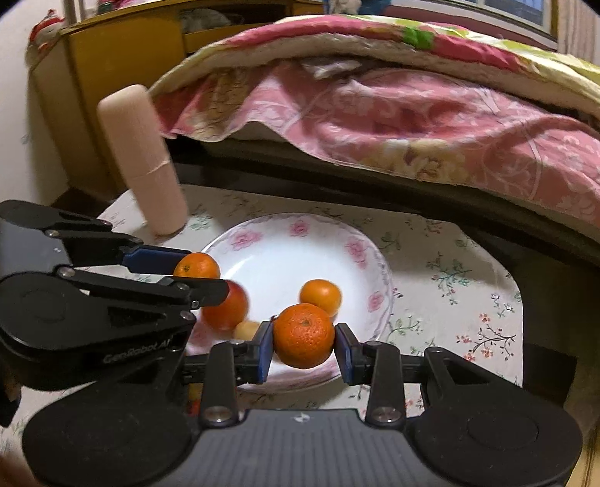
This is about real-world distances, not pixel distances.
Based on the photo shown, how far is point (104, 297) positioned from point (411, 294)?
0.240 m

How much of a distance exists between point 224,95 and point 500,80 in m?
0.302

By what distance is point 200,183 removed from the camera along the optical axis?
374 millimetres

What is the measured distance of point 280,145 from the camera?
318mm

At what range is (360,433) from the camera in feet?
0.158

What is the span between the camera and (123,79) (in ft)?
1.786

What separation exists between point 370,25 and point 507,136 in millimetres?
158

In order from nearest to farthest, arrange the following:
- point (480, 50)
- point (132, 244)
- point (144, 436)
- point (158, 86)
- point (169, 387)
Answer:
point (144, 436) → point (169, 387) → point (132, 244) → point (480, 50) → point (158, 86)

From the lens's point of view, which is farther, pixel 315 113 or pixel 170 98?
pixel 170 98

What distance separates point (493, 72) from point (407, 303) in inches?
9.78

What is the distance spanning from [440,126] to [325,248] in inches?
6.34

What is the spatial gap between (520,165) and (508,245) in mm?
84

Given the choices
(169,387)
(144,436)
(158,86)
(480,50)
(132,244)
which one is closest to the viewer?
(144,436)

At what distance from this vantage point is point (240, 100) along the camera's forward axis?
0.962 ft

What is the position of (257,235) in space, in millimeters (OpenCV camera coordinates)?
(-44, -8, 292)

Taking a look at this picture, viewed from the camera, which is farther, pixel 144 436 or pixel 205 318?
pixel 205 318

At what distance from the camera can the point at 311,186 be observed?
301 mm

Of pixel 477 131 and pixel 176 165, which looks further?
pixel 176 165

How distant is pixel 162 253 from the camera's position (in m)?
0.173

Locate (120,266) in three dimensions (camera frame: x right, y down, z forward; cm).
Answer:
(-22.5, 2.6, 30.7)

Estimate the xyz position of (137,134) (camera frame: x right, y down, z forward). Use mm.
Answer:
(-164, -113, 241)

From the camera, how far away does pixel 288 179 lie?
311 mm

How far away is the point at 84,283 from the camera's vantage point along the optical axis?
0.090m
